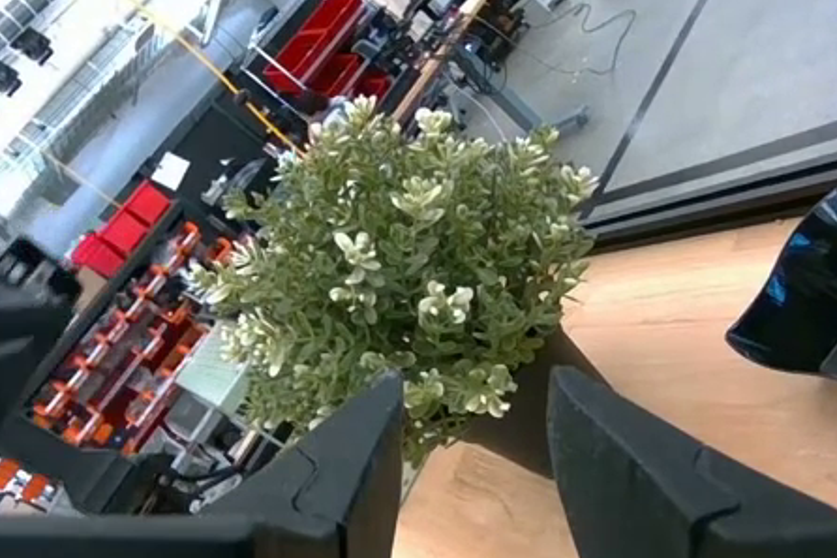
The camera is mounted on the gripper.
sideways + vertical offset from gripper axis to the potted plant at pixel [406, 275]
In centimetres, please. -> left: 1.2 centimetres and down: 2.6 centimetres
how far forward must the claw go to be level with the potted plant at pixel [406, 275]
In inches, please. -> 5.4 inches
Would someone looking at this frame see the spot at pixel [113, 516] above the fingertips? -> no
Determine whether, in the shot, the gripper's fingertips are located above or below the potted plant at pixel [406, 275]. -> below
